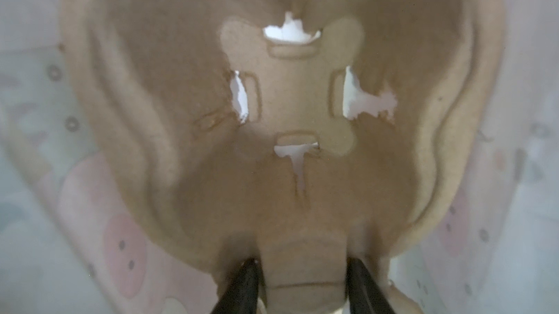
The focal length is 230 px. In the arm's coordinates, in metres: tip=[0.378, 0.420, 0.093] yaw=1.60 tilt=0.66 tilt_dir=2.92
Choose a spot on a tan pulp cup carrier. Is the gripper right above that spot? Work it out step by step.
Tan pulp cup carrier: at (170, 3)
Where the gripper would land: (305, 272)
Error right in the picture ≈ -0.049 m
Error up in the picture ≈ 0.082 m
Picture right, in the arm's axes = (cos(yaw), sin(yaw)) = (cos(1.60), sin(1.60)) = (-0.029, 1.000)
Picture up, in the arm's axes = (-sin(yaw), cos(yaw)) = (-1.000, -0.029)
Move = error right * picture right + error up * picture up = -0.049 * (-0.029, 1.000) + 0.082 * (-1.000, -0.029) = (-0.081, -0.051) m
Target = tip + move = (0.378, 0.420) + (-0.081, -0.051) = (0.297, 0.369) m
Distance to move = sqrt((-0.081)^2 + (-0.051)^2) = 0.096 m
Lined up (within 0.02 m)? 0.096 >= 0.02, so no
